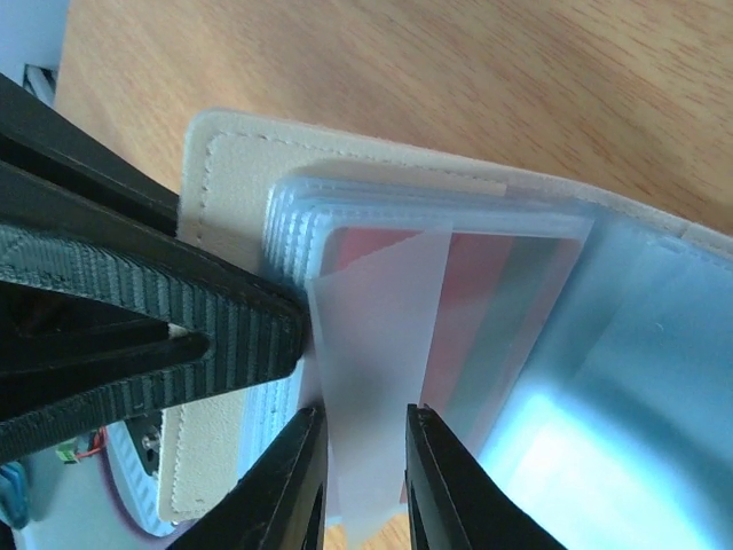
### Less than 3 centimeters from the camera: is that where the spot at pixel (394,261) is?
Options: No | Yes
No

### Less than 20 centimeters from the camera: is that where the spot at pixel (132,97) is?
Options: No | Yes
No

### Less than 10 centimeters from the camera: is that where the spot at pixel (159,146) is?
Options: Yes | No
No

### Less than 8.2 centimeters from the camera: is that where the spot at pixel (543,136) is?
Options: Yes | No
No

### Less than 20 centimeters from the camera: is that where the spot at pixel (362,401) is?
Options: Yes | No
Yes

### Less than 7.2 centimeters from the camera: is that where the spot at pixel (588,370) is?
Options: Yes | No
No

